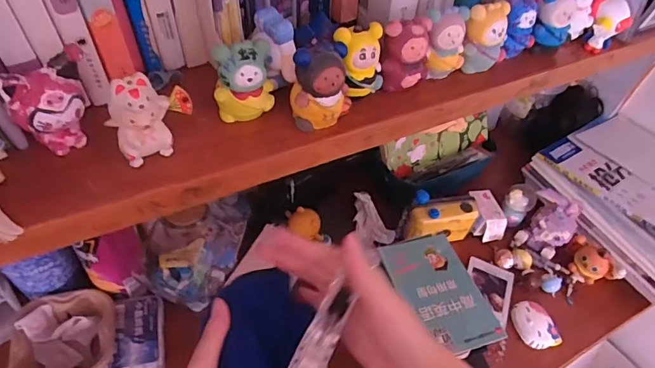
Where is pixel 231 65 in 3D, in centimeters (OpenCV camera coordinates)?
(-6.0, -7.3, 28.7)

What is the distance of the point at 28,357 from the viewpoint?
0.501 metres

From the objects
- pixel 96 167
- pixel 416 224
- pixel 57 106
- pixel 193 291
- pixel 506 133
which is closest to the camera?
pixel 57 106

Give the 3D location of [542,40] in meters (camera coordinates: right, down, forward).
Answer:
(0.187, -0.125, 0.405)

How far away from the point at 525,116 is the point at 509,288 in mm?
355

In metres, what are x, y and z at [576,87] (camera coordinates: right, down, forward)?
(0.436, -0.168, 0.813)

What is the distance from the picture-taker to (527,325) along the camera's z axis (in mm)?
617

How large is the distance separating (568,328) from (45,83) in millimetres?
691

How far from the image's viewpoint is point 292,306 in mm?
391

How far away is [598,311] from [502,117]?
0.383 metres

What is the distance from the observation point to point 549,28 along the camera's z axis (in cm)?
39.9

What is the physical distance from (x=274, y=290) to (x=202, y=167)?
138mm

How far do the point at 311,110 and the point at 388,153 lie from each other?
1.338 ft

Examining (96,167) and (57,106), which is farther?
(96,167)

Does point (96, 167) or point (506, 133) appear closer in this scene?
point (96, 167)

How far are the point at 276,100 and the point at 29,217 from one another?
0.162 meters

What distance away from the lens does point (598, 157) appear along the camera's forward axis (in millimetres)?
757

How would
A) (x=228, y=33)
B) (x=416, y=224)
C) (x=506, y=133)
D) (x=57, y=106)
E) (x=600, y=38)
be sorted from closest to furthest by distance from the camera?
(x=57, y=106) → (x=228, y=33) → (x=600, y=38) → (x=416, y=224) → (x=506, y=133)

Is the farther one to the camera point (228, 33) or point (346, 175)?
point (346, 175)

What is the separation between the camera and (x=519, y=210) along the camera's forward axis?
2.382 ft

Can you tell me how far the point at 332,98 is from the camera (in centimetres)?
30.4

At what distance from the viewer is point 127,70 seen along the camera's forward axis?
0.302 m

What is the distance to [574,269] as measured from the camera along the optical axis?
2.267ft
